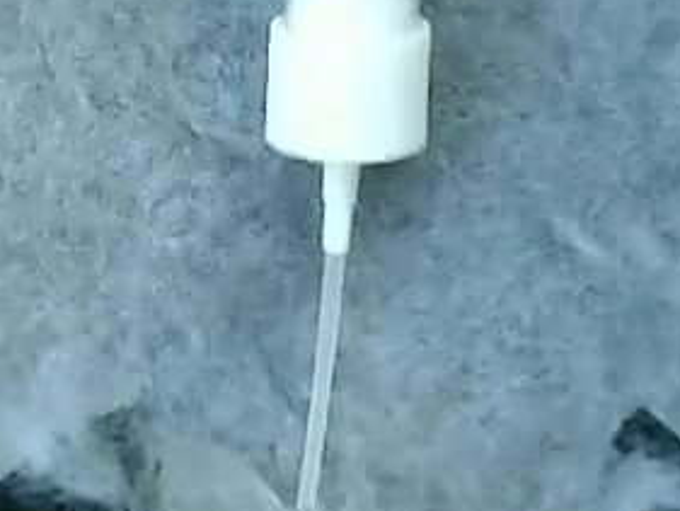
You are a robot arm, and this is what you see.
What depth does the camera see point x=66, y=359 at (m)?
0.181
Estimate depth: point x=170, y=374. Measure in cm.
18.0
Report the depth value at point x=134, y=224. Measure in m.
0.174
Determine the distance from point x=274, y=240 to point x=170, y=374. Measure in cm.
2.9
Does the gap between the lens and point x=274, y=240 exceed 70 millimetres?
Yes.
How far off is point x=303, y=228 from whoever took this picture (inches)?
6.8
